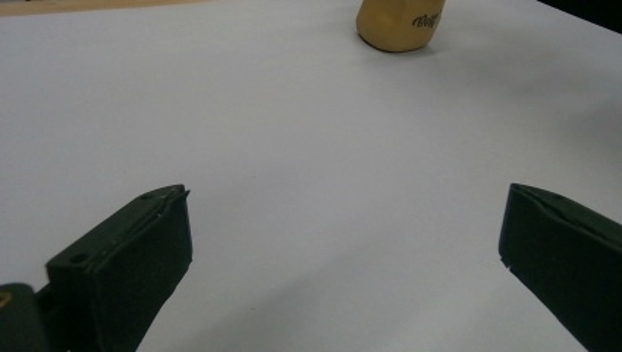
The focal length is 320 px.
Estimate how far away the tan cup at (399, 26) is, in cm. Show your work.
Real size ≈ 7.9 cm
Endpoints: (357, 26), (436, 26)
Size in the image = 436 - 357 = 79 px
Depth = focal length * real size / size in the image = 320 * 7.9 / 79 = 32.0 cm
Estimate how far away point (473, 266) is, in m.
0.164
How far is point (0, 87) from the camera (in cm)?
21.4
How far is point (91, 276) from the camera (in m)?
0.053
